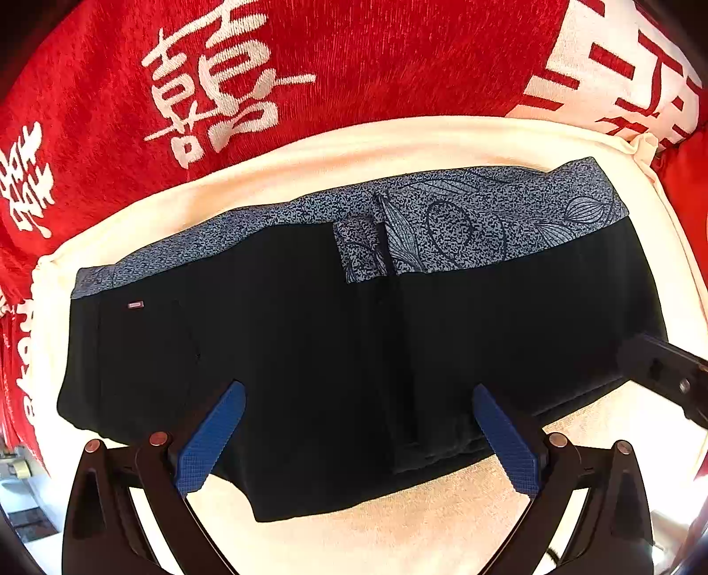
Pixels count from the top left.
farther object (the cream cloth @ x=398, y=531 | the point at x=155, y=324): point at x=155, y=324
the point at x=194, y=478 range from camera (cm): 6.3
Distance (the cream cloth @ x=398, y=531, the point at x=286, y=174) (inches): 12.3
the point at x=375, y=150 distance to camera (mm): 216
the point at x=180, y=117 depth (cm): 15.8
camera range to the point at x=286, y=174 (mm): 223
